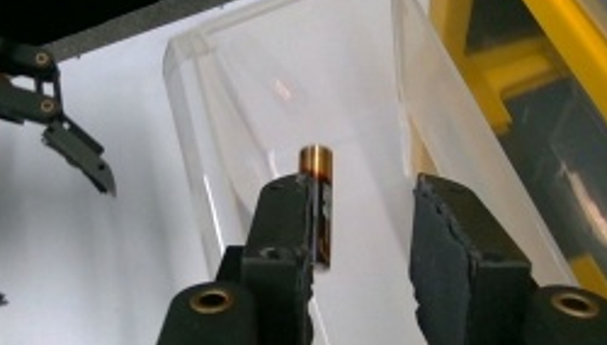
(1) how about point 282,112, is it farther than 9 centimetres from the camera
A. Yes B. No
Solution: A
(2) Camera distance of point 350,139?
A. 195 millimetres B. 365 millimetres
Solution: B
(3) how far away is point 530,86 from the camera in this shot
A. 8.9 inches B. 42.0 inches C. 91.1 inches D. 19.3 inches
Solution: A
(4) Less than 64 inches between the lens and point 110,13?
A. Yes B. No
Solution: A
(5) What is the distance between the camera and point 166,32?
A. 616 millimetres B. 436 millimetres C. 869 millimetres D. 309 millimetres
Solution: B
